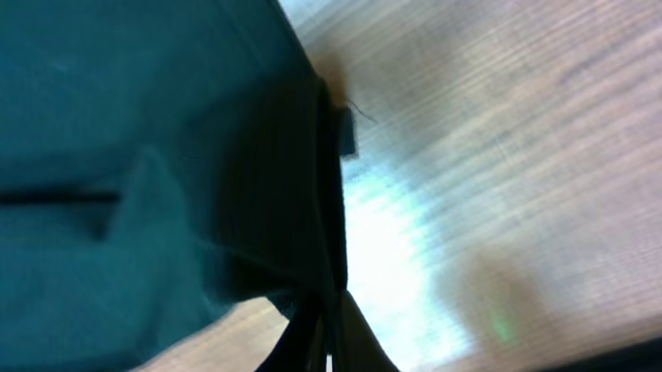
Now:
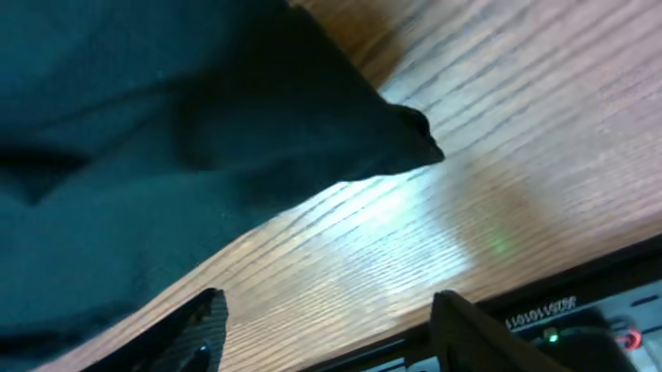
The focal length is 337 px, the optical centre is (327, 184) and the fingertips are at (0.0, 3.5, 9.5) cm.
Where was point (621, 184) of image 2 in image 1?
[619, 288]
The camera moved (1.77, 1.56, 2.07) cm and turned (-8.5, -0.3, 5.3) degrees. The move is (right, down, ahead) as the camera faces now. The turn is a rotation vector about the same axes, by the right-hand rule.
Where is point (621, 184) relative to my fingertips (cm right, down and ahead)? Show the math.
Match in image 1: (619, 288)
Lens distortion: small
Corrected for the turn = (619, 288) rotated by (8.5, 0.3, -5.3) degrees = (620, 209)
Disparity in y = 209 - 184 = 25 px
Pixels from centre = 209 - 184 = 25 px
Depth = (focal length · move down - pixels from centre · move ahead) / disparity = (337 · 1.56 - 25 · 2.07) / 25 = (525.72 - 51.75) / 25 = 473.97 / 25 = 19.0 cm
Right of the camera ≈ 16.8 cm
Down from the camera ≈ 0.0 cm
Offset = (right, down, depth) - fingertips = (16.8, 0.0, 19.0) - (0.0, 3.5, 9.5) = (16.8, -3.5, 9.5) cm
Is that point where the fingertips would close? no
